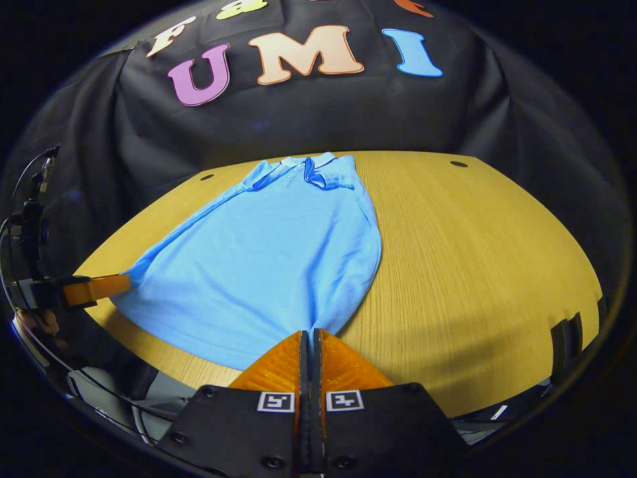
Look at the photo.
What's the distance from my viewpoint to the spot at pixel (325, 389)?
1. 4.6 inches 2. 7.1 inches 3. 2.9 inches 4. 1.9 inches
3
Give me the difference in range between the spot at pixel (141, 198) and the spot at pixel (325, 279), the first being farther.
1. 21.2 inches 2. 39.0 inches
1
Are the camera and the light blue polo shirt at (271, 259) separated by more than 20 inches?
1. Yes 2. No
2
Camera-wise, the spot at pixel (399, 153) or the table at (482, 265), which is closer?
1. the table at (482, 265) 2. the spot at pixel (399, 153)
1
